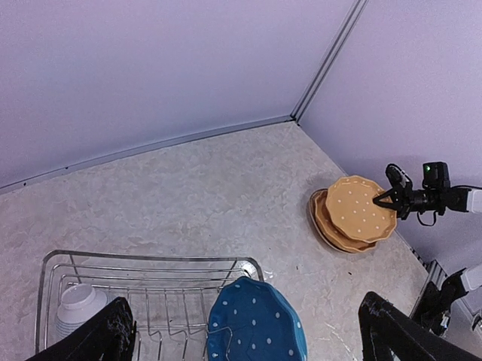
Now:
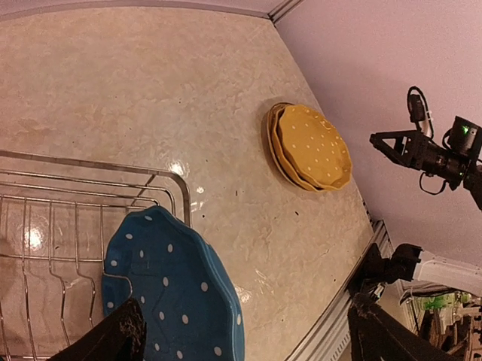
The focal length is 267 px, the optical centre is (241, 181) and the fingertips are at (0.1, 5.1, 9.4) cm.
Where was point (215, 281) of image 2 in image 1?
[283, 307]
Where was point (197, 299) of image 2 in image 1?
[274, 324]
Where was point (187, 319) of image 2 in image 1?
[270, 340]
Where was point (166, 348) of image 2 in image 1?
out of view
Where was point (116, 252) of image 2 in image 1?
[216, 316]
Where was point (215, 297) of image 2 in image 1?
[284, 318]
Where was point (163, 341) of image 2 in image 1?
out of view
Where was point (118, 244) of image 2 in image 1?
[217, 309]
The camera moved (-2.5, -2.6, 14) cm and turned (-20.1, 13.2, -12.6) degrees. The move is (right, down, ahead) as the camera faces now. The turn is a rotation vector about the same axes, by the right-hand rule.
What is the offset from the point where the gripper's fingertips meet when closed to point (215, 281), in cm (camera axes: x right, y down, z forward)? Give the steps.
In image 1: (283, 307)
Lens distortion: too large to triangulate
Depth ≈ 15.8 cm
Right of the camera ≈ -1.6 cm
Down from the camera ≈ 6.3 cm
From the fingertips = (right, down, depth) − fingertips = (-1.6, 6.3, 15.8) − (0.1, 5.1, 9.4) = (-1.7, 1.2, 6.4) cm
Between the fingers? no
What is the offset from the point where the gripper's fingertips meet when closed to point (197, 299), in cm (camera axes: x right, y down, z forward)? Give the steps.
In image 1: (274, 324)
Lens distortion: too large to triangulate
Depth ≈ 17.1 cm
Right of the camera ≈ -3.1 cm
Down from the camera ≈ 8.2 cm
From the fingertips = (right, down, depth) − fingertips = (-3.1, 8.2, 17.1) − (0.1, 5.1, 9.4) = (-3.2, 3.1, 7.7) cm
Between the fingers? no
